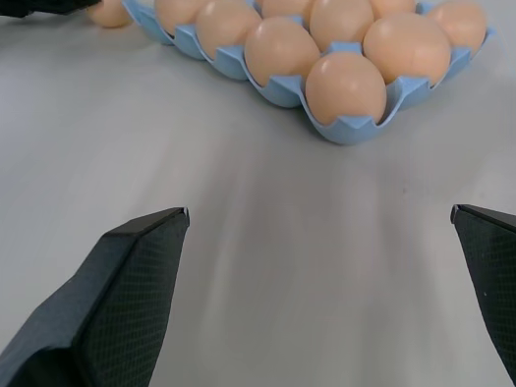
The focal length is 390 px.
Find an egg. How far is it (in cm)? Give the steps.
Location: (403, 43)
Opposite edges: (364, 47), (450, 49)
Span in the image = sqrt((450 - 364)**2 + (49 - 47)**2) = 86 px
Real span ~ 4.7 cm
Distance = focal length * real span / span in the image = 390 * 4.7 / 86 = 21.3 cm
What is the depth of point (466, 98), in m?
0.25
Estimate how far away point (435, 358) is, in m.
0.13
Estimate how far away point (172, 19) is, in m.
0.25
